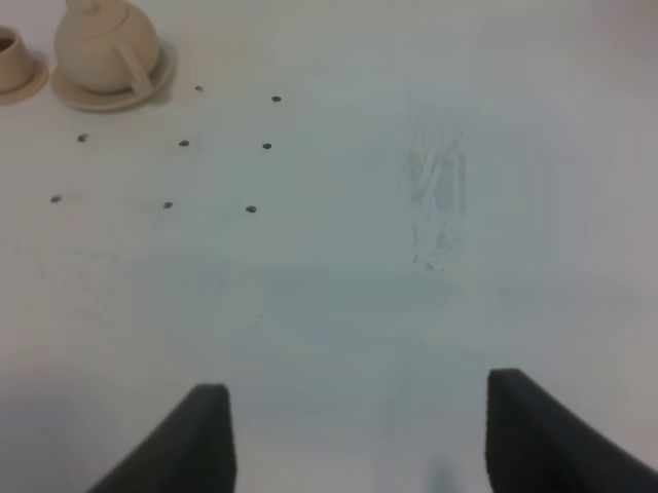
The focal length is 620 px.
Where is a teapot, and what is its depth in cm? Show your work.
Pixel: (106, 40)
Edges: (54, 42), (159, 50)
Size in the image = √((159 - 54)² + (50 - 42)²) = 105 px
Real size ≈ 8.5 cm
Depth = focal length × real size / size in the image = 620 × 8.5 / 105 = 50.2 cm
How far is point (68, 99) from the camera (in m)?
0.54
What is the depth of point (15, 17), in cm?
63.0
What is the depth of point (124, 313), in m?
0.41
